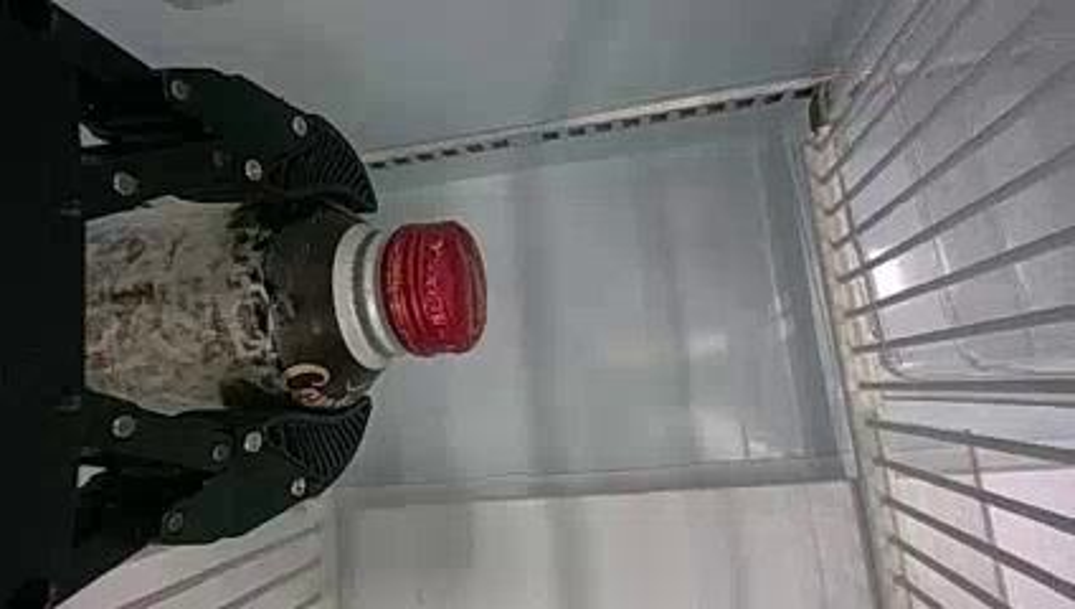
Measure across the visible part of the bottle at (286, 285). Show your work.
Real size: about 5.1 cm
Edge pixels: (286, 206), (286, 404)
Size in the image = 404 - 206 = 198 px
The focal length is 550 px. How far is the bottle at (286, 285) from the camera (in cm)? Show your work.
Distance = focal length * real size / size in the image = 550 * 5.1 / 198 = 14.2 cm
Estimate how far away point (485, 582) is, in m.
0.284
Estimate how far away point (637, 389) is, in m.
0.296
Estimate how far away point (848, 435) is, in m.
0.274
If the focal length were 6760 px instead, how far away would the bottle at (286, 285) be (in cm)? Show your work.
Distance = focal length * real size / size in the image = 6760 * 5.1 / 198 = 174.1 cm
